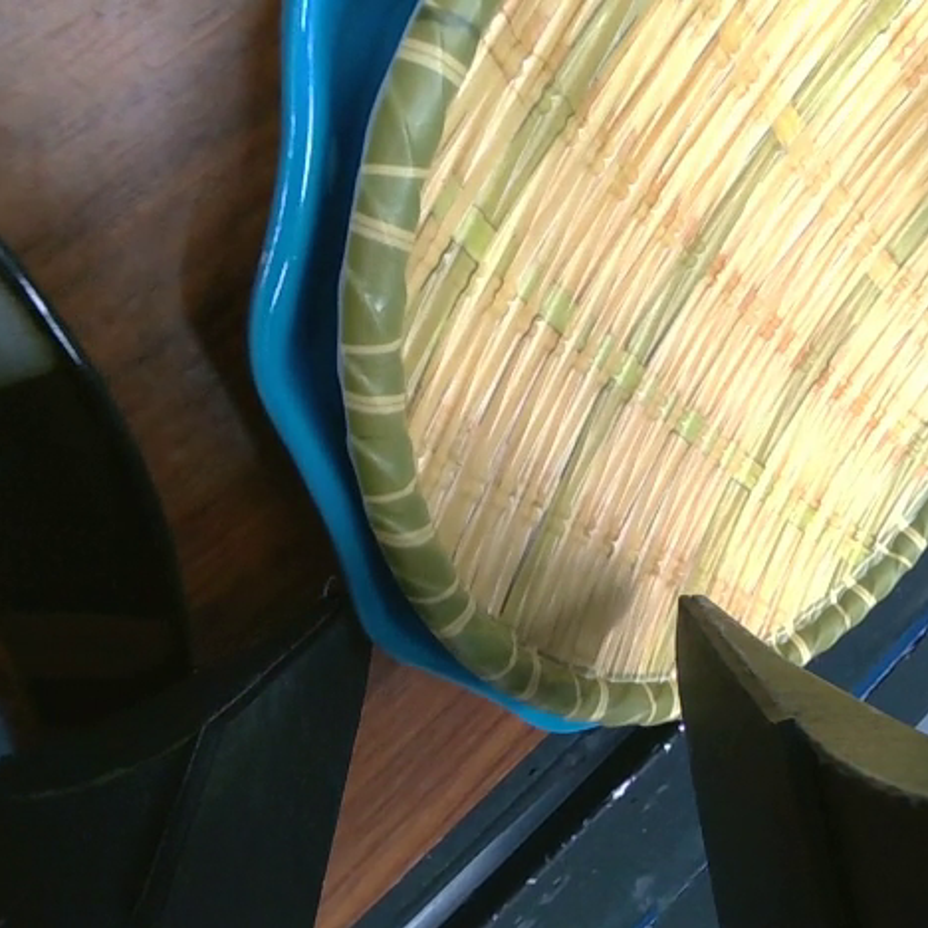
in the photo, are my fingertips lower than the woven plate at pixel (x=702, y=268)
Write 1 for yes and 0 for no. 1.
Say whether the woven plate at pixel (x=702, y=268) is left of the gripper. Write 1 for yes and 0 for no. 0
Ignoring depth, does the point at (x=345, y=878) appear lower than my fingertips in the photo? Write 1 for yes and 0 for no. 1.
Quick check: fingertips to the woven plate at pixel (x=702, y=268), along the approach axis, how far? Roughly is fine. Estimated 0.05 meters.
